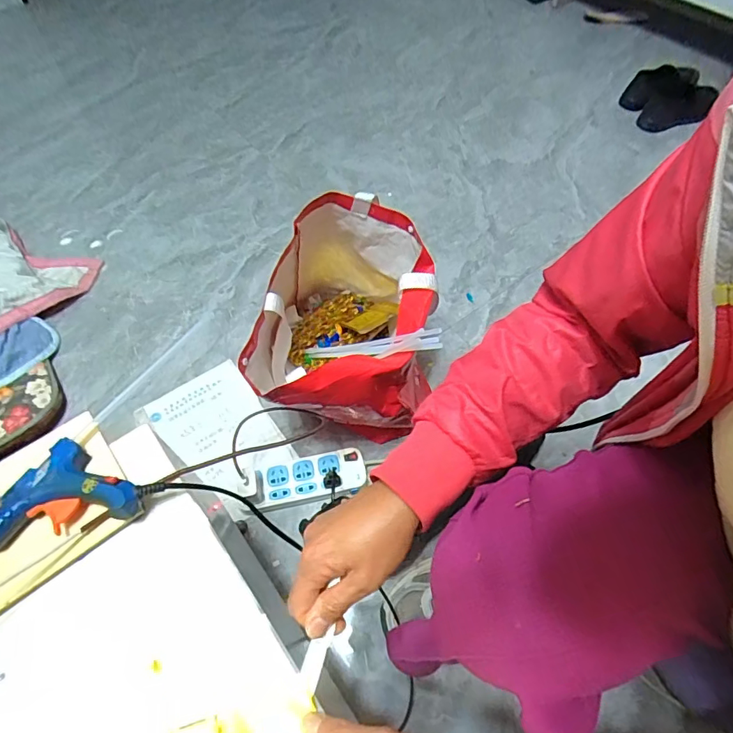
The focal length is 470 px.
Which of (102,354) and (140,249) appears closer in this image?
(102,354)

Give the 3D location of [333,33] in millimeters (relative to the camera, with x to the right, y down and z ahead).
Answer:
(-105, -1067, 1520)

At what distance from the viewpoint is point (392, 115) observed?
4.179 feet

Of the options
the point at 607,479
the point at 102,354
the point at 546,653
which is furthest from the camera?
the point at 102,354

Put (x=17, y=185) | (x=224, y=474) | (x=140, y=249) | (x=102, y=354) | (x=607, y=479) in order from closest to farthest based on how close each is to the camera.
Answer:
(x=607, y=479) < (x=224, y=474) < (x=102, y=354) < (x=140, y=249) < (x=17, y=185)

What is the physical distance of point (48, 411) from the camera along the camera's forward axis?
82.4cm

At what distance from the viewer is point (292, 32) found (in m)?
1.546

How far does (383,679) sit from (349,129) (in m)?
1.183

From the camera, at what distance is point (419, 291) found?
0.655m

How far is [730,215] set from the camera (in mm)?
193

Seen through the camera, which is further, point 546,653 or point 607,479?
point 607,479

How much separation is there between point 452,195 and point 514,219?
0.511ft

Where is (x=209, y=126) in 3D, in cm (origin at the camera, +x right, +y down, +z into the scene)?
(-40.9, -62.8, 123.9)

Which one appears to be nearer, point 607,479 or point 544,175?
point 607,479

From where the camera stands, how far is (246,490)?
0.702 meters

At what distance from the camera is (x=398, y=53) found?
4.582 feet

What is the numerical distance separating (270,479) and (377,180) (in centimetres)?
74.8

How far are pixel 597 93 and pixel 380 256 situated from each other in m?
1.052

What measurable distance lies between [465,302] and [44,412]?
79.7cm

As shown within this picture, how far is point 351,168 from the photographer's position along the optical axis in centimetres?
114.1

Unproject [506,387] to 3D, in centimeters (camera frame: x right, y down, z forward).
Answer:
(10.4, 1.5, 35.3)

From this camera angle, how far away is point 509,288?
0.969 meters

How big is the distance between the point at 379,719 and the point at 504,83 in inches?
59.78
